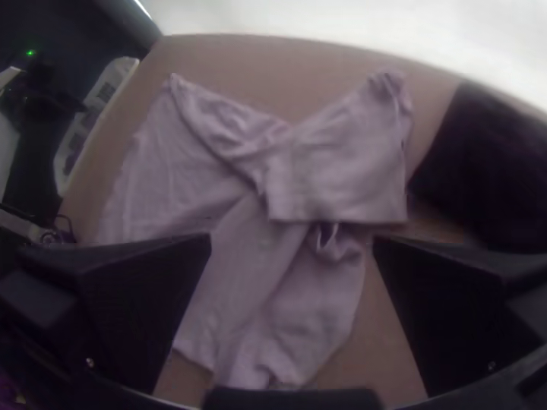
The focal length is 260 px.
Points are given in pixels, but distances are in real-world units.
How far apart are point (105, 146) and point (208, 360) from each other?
0.61 meters

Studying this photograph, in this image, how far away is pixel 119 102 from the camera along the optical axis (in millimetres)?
660

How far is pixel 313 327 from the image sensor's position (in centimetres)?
27.5

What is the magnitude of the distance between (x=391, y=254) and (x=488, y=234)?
20.1cm

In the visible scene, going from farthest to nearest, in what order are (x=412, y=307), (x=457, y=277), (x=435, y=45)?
(x=435, y=45) > (x=412, y=307) > (x=457, y=277)

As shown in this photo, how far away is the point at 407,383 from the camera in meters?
0.21

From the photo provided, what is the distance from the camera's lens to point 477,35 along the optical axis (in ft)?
0.86

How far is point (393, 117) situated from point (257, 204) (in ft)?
0.70

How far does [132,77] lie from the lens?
67.7 centimetres

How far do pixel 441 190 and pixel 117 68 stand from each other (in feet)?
4.17

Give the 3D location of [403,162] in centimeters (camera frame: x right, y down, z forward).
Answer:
(15.3, -4.7, 28.0)

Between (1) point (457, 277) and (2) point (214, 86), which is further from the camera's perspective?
(2) point (214, 86)

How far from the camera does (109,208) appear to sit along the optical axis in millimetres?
511

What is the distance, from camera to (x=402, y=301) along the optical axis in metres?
0.08

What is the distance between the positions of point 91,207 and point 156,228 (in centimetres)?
30.0

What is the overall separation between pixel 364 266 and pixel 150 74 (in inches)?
28.37

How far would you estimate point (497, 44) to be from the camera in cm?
24.4

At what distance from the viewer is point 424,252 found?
6.7cm

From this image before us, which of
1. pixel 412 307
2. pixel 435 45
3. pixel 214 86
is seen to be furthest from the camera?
pixel 214 86

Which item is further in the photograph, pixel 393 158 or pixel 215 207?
pixel 215 207

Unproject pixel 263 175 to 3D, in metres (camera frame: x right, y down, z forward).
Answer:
(-0.014, -0.041, 0.353)

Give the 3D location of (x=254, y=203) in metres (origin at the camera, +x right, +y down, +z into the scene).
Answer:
(-0.026, -0.002, 0.351)
